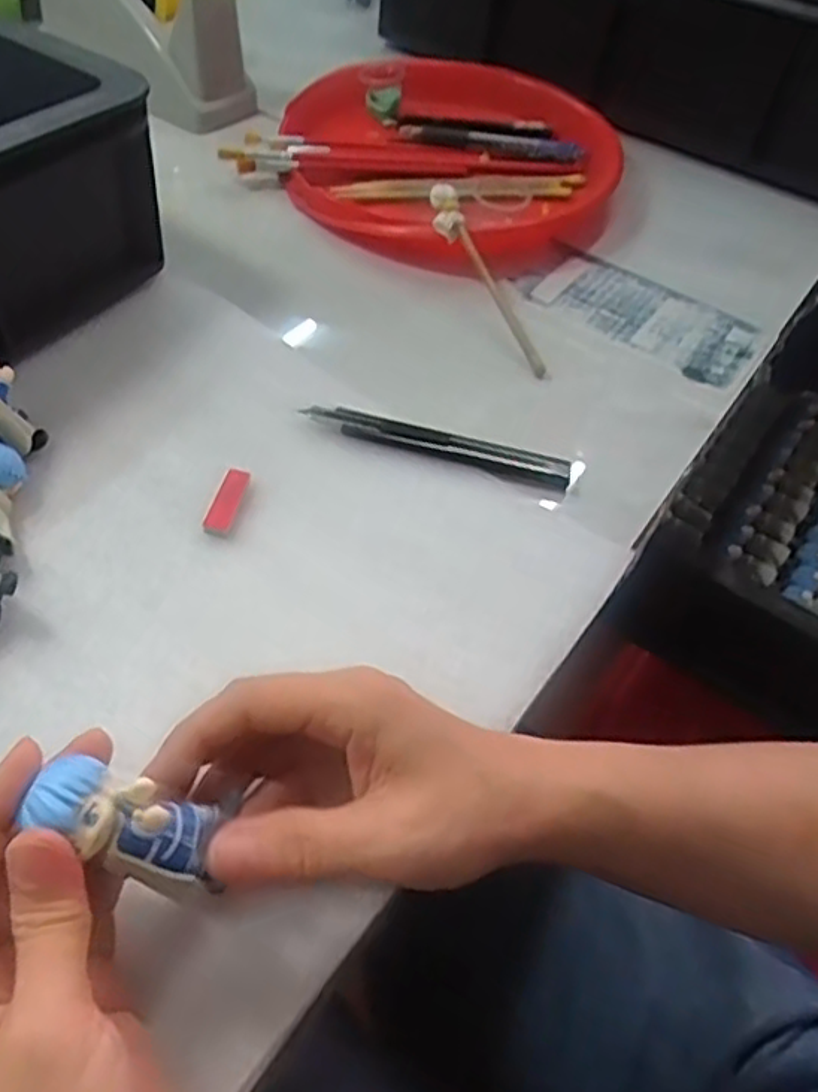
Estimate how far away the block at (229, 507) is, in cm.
39.4
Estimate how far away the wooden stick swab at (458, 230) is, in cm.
50.5
